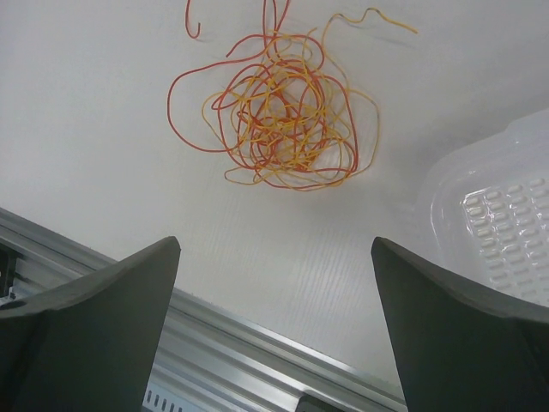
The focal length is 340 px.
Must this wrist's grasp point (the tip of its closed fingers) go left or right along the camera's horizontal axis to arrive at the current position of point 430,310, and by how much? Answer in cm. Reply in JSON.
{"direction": "right", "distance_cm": 4.5}

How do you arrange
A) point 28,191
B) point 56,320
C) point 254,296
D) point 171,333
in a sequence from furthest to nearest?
point 28,191, point 171,333, point 254,296, point 56,320

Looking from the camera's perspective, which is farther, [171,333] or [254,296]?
[171,333]

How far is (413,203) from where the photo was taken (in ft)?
0.99

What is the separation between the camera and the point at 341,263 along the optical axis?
0.33 m

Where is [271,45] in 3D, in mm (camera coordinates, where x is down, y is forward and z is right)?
(-151, 321, -6)

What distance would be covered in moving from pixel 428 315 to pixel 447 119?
0.24 m

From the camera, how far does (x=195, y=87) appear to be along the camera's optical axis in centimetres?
34.6

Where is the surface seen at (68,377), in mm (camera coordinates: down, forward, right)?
(39, 72, -47)

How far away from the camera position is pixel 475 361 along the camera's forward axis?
2.83 inches

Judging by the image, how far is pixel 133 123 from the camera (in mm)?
369

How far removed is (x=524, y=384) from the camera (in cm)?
6.0

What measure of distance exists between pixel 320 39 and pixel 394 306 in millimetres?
267

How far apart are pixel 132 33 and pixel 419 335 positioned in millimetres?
396

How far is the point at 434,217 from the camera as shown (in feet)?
0.98

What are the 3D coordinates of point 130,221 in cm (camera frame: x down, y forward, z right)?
(2.1, 38.4, -17.1)

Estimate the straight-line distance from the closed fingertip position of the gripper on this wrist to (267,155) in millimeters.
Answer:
195

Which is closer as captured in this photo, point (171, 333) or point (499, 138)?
point (499, 138)

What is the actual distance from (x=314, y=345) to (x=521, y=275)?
0.20m

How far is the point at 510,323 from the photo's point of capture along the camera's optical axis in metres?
0.06

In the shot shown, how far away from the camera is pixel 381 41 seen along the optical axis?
0.973 feet

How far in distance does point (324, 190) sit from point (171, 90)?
0.638 feet

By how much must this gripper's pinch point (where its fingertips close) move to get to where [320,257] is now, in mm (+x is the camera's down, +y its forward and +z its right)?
(36, 181, 44)

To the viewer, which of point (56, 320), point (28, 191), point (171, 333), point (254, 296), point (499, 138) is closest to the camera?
point (56, 320)

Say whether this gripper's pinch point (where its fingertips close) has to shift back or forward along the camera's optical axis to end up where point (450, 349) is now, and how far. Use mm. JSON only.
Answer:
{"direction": "back", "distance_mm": 67}

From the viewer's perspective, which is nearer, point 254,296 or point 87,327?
point 87,327

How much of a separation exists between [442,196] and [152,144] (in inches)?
11.80
